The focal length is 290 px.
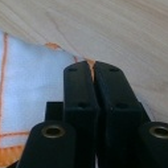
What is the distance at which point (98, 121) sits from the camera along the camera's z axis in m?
0.084

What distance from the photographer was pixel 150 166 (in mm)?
66

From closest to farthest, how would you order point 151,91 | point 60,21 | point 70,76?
point 70,76 → point 151,91 → point 60,21

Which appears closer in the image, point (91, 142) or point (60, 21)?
point (91, 142)

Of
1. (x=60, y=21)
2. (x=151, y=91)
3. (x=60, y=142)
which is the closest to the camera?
(x=60, y=142)

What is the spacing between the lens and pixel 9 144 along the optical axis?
0.135 meters

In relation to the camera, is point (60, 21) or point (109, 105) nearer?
point (109, 105)

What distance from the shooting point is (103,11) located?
0.206 metres

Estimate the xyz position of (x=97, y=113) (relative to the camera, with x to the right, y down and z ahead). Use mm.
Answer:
(3, 8, 79)

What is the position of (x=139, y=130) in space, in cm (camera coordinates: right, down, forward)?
(1.4, 1.2, 7.5)

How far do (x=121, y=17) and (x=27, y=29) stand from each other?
0.067 meters

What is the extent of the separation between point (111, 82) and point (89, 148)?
2.4cm

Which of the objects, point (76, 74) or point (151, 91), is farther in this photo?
point (151, 91)

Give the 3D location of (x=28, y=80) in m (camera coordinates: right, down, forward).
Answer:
(-0.026, -0.002, 0.134)

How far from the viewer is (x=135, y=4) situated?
206 mm

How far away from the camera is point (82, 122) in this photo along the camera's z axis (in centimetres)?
7.9

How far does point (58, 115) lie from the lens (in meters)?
0.089

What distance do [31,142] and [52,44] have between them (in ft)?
0.421

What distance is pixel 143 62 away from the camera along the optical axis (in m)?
0.185

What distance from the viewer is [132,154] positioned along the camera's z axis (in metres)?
0.080

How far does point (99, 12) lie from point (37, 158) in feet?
0.520
